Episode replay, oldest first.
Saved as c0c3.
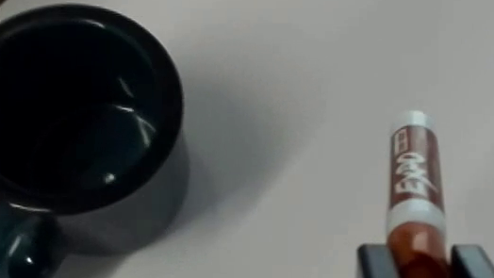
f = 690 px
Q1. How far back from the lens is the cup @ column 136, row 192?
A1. 29.2 centimetres.

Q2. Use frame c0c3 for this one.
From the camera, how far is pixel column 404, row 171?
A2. 18.9 centimetres.

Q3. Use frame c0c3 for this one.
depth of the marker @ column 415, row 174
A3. 18.6 centimetres.

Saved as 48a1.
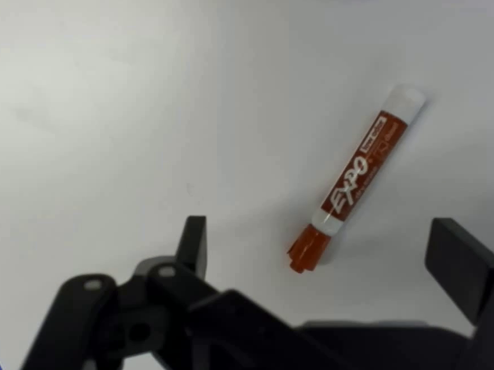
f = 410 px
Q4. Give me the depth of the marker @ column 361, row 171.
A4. 23.6 centimetres.

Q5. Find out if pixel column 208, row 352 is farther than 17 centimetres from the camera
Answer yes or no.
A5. No.

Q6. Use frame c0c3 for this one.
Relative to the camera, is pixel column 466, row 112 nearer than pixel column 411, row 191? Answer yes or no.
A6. No.

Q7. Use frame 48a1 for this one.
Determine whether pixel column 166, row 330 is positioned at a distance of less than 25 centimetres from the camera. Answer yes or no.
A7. Yes.

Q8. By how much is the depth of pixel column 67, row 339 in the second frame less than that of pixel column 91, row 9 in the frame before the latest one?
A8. 24.4 centimetres.

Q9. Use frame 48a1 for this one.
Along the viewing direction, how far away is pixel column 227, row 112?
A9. 24.5 centimetres.

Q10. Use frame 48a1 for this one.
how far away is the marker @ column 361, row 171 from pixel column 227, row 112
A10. 8.6 centimetres.

